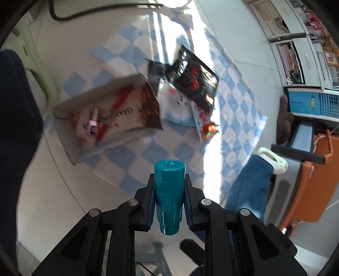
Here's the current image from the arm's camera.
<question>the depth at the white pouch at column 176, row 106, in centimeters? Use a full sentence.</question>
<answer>In this image, the depth of the white pouch at column 176, row 106 is roughly 28.2 centimeters.</answer>
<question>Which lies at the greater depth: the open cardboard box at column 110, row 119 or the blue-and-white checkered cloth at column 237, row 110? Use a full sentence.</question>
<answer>As for the open cardboard box at column 110, row 119 and the blue-and-white checkered cloth at column 237, row 110, the farther away is the blue-and-white checkered cloth.</answer>
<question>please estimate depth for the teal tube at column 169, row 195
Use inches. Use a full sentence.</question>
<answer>The teal tube at column 169, row 195 is at a depth of 3.3 inches.</answer>
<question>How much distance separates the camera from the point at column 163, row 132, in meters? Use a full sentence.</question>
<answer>The range from the camera to the point at column 163, row 132 is 0.305 meters.</answer>
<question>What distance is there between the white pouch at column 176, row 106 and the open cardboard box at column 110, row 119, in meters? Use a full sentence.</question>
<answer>The actual distance between the white pouch at column 176, row 106 and the open cardboard box at column 110, row 119 is close to 0.143 meters.</answer>
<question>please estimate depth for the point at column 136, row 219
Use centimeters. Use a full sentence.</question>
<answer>The z-distance from the camera to the point at column 136, row 219 is 6.2 centimeters.</answer>
